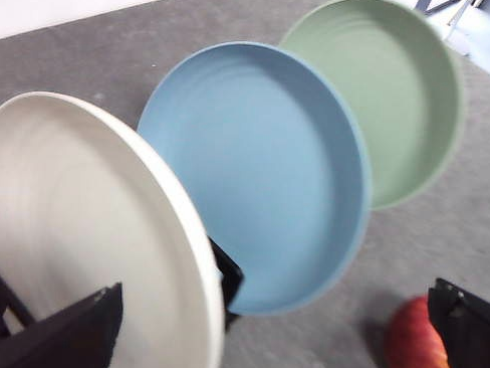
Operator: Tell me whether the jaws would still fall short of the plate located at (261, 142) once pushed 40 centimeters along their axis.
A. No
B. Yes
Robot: A
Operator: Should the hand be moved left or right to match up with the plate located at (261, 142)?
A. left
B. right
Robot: A
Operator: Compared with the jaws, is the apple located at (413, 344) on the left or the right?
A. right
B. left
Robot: A
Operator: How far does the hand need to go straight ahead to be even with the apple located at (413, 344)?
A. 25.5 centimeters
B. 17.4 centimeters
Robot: B
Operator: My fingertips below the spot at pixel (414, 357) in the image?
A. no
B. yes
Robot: A
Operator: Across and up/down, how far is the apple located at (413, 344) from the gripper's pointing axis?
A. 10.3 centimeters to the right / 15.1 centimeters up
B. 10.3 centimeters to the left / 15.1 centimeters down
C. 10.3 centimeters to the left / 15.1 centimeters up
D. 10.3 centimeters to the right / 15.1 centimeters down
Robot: D
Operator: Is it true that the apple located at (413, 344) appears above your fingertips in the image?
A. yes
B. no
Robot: B
